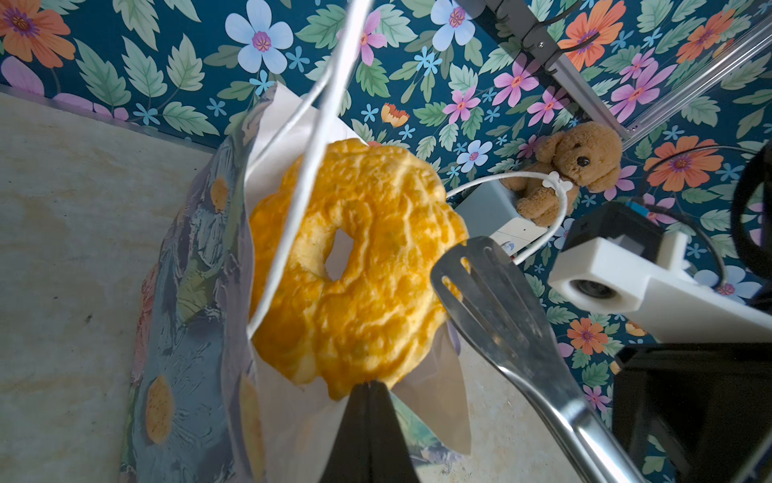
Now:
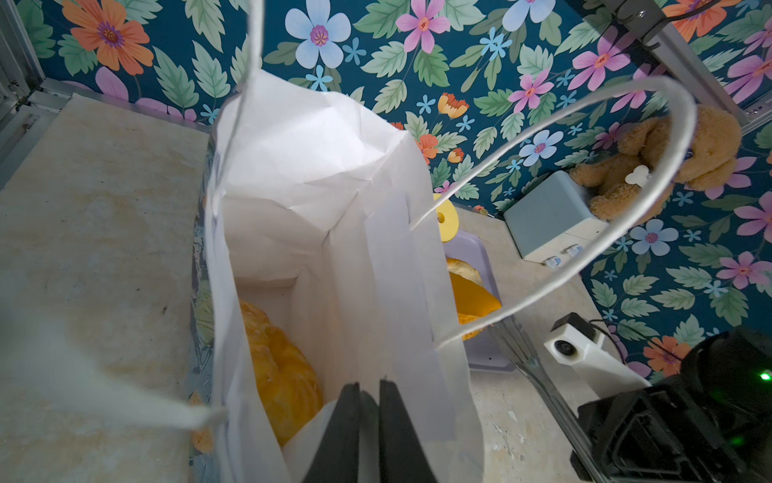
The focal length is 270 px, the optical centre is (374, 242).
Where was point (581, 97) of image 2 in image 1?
[504, 112]
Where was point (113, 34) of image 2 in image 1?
[25, 22]
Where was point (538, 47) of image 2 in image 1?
[464, 67]
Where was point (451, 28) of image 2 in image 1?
[388, 44]
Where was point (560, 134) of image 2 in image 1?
[489, 144]
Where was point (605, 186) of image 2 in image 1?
[528, 189]
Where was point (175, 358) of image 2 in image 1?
[102, 367]
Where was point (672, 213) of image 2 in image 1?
[581, 213]
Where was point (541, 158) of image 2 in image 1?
[475, 165]
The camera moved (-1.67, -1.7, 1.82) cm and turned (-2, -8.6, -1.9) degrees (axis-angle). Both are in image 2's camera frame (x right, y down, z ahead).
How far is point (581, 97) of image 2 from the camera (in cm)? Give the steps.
In image 1: (504, 112)
Lens distortion: small, but non-square pixels can throw off triangulation
Depth ≈ 49.8 cm
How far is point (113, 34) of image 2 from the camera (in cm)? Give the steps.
In image 1: (25, 22)
Lens distortion: small, but non-square pixels can throw off triangulation
Depth ≈ 34.8 cm
